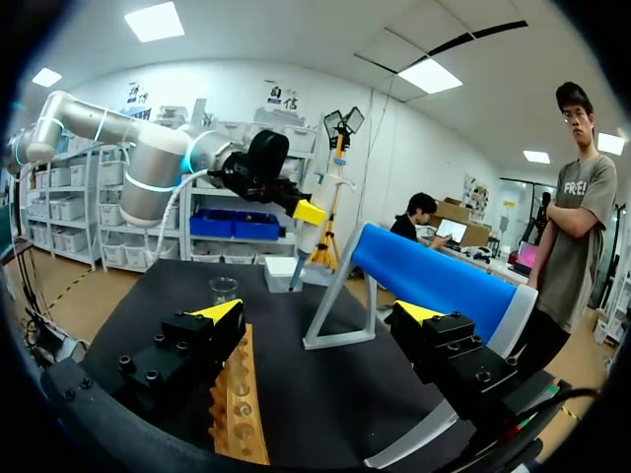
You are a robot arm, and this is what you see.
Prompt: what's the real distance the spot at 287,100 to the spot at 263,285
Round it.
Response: The spot at 287,100 and the spot at 263,285 are 2.3 m apart.

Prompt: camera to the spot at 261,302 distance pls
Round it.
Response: Along the camera's viewing axis, the spot at 261,302 is 0.5 m out.

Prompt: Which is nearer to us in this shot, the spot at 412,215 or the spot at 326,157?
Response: Of the spot at 412,215 and the spot at 326,157, the one in front from the camera's view is the spot at 412,215.

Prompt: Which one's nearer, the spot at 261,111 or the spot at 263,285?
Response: Depth-wise, of the spot at 261,111 and the spot at 263,285, the nearer is the spot at 263,285.

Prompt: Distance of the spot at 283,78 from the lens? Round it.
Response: The depth of the spot at 283,78 is 2.0 m.

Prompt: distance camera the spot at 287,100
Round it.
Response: The camera depth at the spot at 287,100 is 2.1 m.

